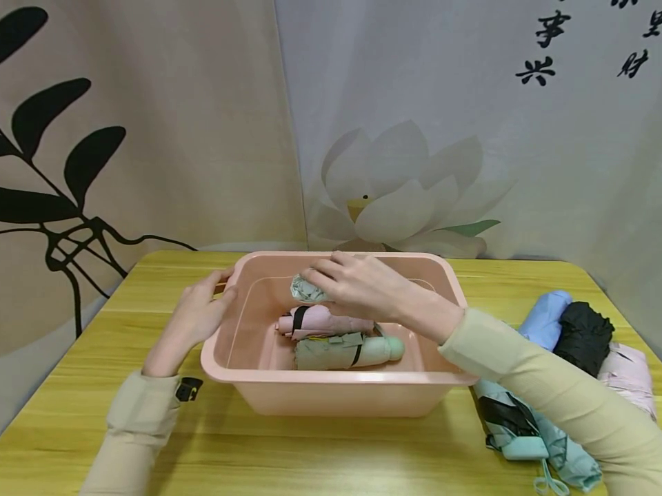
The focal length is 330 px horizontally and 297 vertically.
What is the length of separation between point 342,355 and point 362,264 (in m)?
0.222

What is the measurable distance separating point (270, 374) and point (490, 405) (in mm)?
314

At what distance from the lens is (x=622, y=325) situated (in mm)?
596

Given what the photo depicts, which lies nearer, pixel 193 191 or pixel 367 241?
pixel 193 191

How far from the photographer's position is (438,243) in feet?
2.392

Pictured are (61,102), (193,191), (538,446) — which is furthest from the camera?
(193,191)

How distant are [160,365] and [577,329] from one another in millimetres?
602

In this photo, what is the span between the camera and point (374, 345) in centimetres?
50.8

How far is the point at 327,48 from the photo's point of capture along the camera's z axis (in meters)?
0.451

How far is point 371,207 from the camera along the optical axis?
656 millimetres

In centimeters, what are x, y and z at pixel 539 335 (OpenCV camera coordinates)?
(32.7, 15.4, 51.3)

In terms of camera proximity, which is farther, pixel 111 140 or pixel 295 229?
pixel 295 229

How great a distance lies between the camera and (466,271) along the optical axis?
28.48 inches

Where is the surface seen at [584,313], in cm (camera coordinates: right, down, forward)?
(42.3, 12.1, 54.3)

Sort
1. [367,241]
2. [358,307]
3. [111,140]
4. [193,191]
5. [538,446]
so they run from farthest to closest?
[367,241] → [193,191] → [111,140] → [538,446] → [358,307]

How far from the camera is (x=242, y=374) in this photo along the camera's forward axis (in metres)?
0.356

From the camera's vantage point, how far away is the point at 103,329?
590 mm

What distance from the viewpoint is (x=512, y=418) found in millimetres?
432

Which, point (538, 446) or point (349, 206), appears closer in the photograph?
point (538, 446)

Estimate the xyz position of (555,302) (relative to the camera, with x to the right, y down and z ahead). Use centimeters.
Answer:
(40.1, 10.7, 58.1)

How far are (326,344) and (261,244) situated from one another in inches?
13.22

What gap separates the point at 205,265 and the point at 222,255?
44 mm

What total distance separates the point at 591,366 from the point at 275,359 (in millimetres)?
478
